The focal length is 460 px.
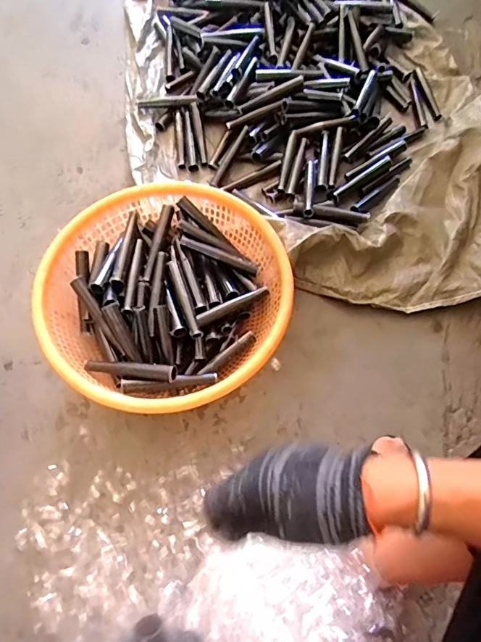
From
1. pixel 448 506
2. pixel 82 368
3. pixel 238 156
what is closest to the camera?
pixel 448 506

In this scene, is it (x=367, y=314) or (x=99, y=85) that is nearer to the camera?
(x=367, y=314)

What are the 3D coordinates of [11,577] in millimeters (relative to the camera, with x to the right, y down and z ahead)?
(-342, 384, 684)

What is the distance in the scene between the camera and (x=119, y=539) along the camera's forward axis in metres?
0.659

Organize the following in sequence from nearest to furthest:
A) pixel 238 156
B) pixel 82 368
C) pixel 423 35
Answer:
pixel 82 368 < pixel 238 156 < pixel 423 35

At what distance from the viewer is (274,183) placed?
93.8 centimetres

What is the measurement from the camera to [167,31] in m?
1.077

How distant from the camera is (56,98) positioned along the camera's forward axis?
41.75 inches

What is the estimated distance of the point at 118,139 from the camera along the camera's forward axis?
1024 millimetres

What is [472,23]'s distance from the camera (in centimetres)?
111.9

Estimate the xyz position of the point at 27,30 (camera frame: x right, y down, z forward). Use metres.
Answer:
(-0.540, -0.736, 1.157)

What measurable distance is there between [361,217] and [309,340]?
25.3cm

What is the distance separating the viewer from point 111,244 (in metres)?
0.830

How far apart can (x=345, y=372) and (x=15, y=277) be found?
0.649 meters

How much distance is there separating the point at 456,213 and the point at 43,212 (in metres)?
0.834

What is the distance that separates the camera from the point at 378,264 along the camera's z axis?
2.824 feet

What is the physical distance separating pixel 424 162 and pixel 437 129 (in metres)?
0.114

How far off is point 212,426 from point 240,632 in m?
0.312

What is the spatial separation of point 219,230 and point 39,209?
1.287 ft

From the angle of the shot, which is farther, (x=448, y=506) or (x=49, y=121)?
(x=49, y=121)

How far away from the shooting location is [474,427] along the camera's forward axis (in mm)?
765

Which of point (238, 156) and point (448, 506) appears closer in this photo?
point (448, 506)

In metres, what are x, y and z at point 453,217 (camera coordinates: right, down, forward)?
(0.422, -0.206, 0.908)
